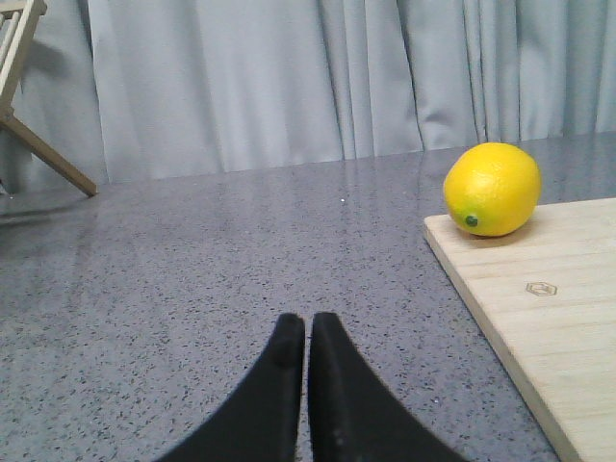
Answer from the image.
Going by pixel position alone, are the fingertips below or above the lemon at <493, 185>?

below

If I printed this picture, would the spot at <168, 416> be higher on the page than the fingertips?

no

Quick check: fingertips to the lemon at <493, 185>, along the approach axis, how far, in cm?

22.3

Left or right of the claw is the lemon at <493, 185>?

right

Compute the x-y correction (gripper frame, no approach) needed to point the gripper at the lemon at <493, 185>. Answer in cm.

13.4 to the right, then 2.9 down

